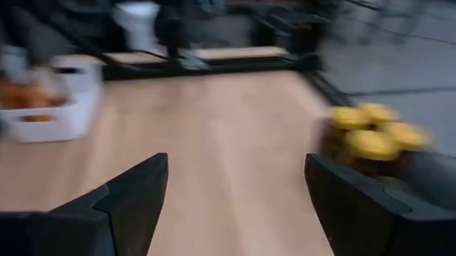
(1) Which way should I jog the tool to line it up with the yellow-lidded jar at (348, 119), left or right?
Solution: right
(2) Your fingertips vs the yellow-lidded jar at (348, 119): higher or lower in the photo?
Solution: lower
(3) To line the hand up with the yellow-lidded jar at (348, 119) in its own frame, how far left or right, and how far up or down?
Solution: 190 millimetres to the right and 73 millimetres down
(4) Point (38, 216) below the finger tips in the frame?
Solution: yes
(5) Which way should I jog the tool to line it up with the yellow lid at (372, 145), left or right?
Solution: right
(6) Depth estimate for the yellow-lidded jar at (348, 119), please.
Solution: 368 millimetres
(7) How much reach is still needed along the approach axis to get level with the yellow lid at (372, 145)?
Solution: 197 millimetres
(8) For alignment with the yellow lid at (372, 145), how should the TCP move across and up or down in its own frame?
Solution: 199 millimetres to the right and 90 millimetres down
